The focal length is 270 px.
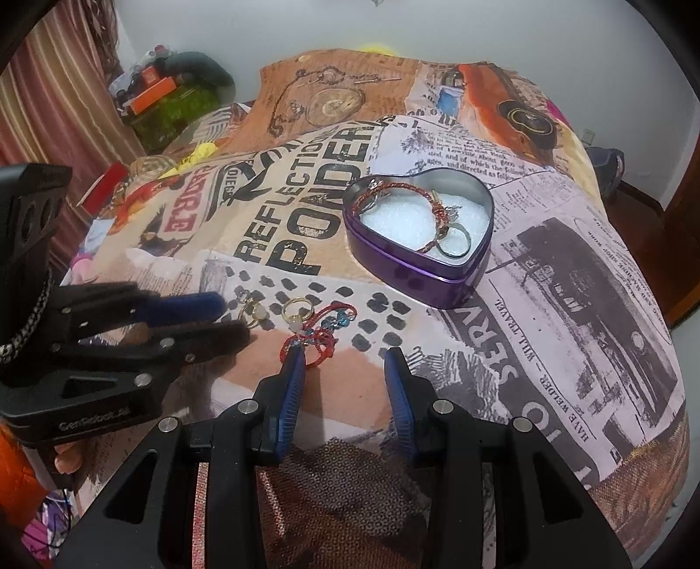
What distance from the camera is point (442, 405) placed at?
7.5 cm

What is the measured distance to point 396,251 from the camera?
0.137 metres

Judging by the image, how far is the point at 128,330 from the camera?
160 mm

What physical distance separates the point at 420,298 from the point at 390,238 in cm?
3.8

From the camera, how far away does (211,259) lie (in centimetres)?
18.6

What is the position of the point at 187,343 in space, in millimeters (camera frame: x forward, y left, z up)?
(109, 71, -25)

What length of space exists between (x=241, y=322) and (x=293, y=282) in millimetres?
47

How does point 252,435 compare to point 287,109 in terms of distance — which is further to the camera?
point 287,109

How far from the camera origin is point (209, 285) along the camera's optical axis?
0.572ft

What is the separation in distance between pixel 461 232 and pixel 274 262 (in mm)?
123

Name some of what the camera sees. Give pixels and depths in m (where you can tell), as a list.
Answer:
- ring (455,243)
- pale stone (298,313): 0.156 m
- green bag (171,105): 0.997 m
- red braided bracelet (394,188)
- bedspread (569,307): 0.119 m
- purple heart-shaped tin (420,272): 0.131 m

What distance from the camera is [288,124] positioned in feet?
1.521

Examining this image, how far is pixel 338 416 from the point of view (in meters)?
0.112

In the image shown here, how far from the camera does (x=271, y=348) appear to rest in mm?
141

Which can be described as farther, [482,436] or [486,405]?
[486,405]

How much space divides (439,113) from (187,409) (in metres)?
0.485

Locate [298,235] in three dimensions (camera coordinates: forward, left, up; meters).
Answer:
(0.196, 0.032, 0.040)

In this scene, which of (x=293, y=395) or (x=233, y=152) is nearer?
(x=293, y=395)
